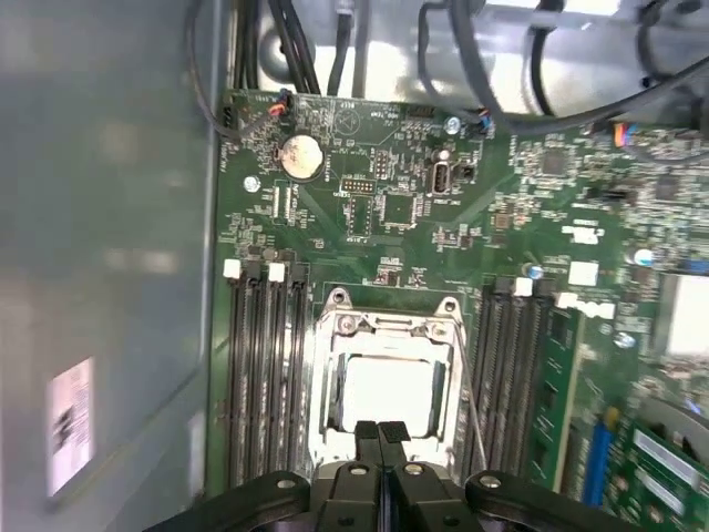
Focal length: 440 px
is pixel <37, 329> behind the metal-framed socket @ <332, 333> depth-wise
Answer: Nope
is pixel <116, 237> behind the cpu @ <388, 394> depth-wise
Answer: Nope
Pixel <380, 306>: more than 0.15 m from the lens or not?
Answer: Yep
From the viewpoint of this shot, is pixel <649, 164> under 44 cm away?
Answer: Yep
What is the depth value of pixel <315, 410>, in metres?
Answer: About 0.229 m.
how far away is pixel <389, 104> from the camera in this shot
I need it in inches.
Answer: Depth: 8.4 in.
